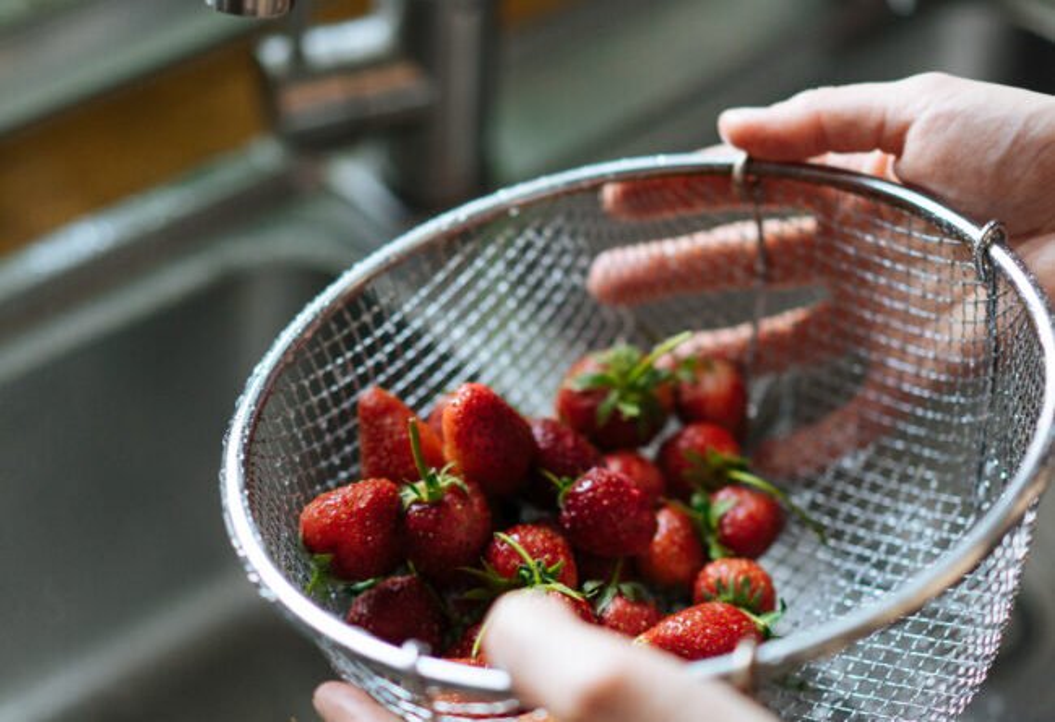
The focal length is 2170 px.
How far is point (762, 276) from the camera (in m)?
0.57
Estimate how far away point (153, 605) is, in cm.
69.4
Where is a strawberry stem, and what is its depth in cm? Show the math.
Position in the image: (779, 497)
Endpoints: (731, 469), (826, 532)
Size in the image = sqrt((826 - 731)**2 + (532 - 469)**2) = 114 px
Physical size ~ 2.8 cm
Depth = focal length * physical size / size in the image = 2170 * 2.8 / 114 = 53.3 cm
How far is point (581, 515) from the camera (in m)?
0.50
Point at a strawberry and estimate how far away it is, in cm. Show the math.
Position in the image: (718, 468)
Endpoints: (664, 442), (823, 528)
Size in the image = sqrt((823 - 664)**2 + (528 - 442)**2) = 181 px
Physical size ~ 4.6 cm
Depth = focal length * physical size / size in the image = 2170 * 4.6 / 181 = 55.1 cm
